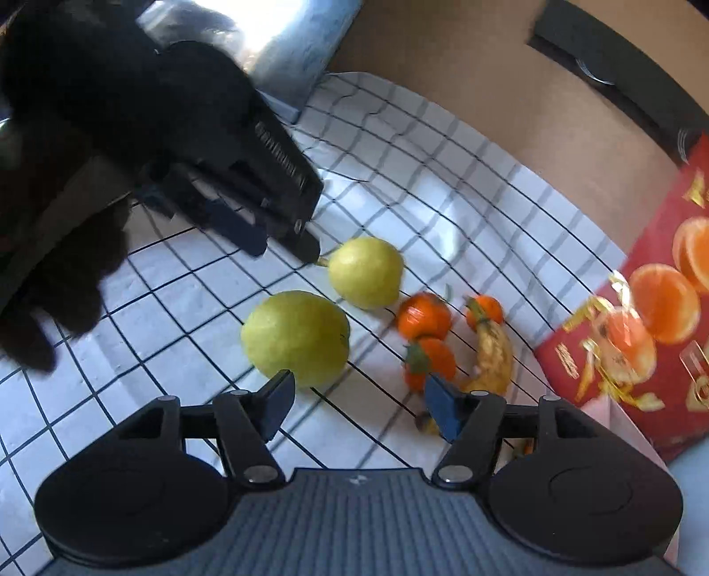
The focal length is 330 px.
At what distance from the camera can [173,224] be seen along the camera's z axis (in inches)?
10.27

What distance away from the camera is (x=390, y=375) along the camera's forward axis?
0.252 m

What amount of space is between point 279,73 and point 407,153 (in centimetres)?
17.4

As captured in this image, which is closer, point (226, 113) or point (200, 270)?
point (226, 113)

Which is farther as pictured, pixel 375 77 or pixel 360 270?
pixel 375 77

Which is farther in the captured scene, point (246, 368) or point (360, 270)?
point (360, 270)

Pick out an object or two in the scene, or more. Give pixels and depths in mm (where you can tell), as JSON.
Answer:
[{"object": "black fuzzy glove", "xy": [57, 274]}, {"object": "checked cloth", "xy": [177, 310], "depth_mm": 210}]

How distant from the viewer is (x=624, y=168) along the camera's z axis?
0.265 m

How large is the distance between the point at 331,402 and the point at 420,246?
20.1cm

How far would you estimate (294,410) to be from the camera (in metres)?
0.199

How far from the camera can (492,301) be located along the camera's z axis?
1.059 ft

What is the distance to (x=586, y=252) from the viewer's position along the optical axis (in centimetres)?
32.7

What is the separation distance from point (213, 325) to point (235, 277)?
5.3 cm

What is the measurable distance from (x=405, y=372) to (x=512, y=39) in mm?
392

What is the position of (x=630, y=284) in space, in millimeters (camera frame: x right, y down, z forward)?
(281, -14, 253)

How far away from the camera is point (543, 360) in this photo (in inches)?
13.49

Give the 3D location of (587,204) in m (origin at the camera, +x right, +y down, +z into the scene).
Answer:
(0.271, -0.109, 0.309)

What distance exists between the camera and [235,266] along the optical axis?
263 mm
